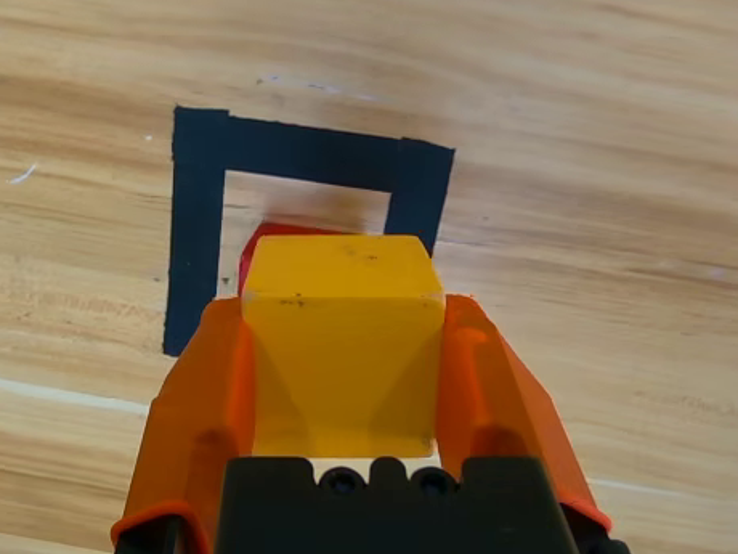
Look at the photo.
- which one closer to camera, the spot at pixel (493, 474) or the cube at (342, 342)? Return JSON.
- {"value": "spot at pixel (493, 474)"}
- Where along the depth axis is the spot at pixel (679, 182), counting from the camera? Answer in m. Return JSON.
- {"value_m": 0.233}
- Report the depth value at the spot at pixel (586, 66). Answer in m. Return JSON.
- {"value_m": 0.219}
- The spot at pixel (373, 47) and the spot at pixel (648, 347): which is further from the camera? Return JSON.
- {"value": "spot at pixel (648, 347)"}
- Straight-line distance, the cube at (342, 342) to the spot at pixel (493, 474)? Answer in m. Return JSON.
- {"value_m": 0.057}
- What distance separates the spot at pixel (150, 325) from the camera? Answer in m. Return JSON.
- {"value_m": 0.256}
